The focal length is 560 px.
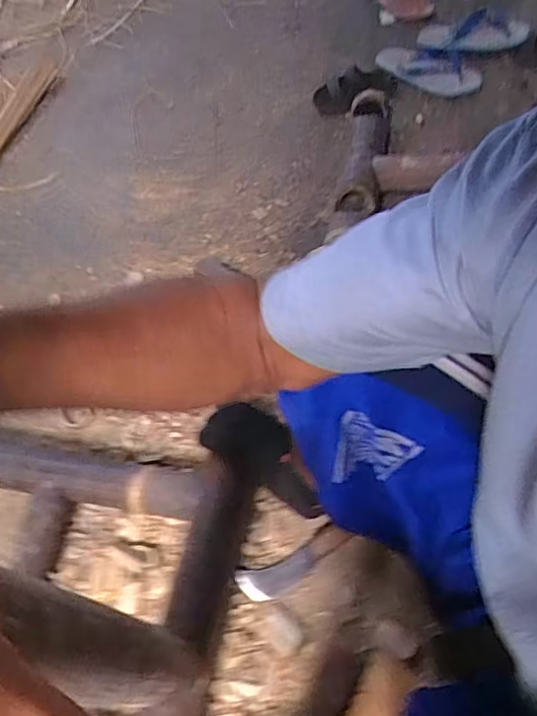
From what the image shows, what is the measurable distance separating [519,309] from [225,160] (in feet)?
3.618

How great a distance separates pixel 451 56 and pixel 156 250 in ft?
2.577

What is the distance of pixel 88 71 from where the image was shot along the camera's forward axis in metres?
1.495

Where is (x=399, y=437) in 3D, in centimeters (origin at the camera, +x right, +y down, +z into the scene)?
(9.8, 6.0, 42.6)

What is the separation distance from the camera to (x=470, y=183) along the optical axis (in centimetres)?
27.2

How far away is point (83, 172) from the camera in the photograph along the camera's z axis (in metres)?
1.283

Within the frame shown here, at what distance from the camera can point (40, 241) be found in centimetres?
119.2

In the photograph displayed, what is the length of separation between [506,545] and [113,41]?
1707mm

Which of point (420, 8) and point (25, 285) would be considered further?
point (420, 8)

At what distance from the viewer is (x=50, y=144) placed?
4.663ft

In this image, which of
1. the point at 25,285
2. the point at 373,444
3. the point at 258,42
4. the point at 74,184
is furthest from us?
the point at 258,42

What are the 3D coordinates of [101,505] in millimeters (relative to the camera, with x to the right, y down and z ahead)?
(-255, 224, 859)

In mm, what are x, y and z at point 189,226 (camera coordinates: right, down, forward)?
(-167, -275, 1179)

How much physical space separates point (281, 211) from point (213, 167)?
21.3 cm

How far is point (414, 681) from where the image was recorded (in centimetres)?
68.6

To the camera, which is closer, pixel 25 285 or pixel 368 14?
pixel 25 285

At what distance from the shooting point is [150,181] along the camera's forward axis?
1.249m

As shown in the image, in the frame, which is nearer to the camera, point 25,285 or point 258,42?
point 25,285

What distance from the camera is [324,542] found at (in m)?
0.805

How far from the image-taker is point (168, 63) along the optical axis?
5.496 ft

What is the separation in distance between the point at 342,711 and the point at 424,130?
1.100 metres

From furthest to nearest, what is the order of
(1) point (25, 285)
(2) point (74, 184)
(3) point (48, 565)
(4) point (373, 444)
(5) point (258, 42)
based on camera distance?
(5) point (258, 42) > (2) point (74, 184) > (1) point (25, 285) > (3) point (48, 565) > (4) point (373, 444)

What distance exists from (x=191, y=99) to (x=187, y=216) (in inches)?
15.41
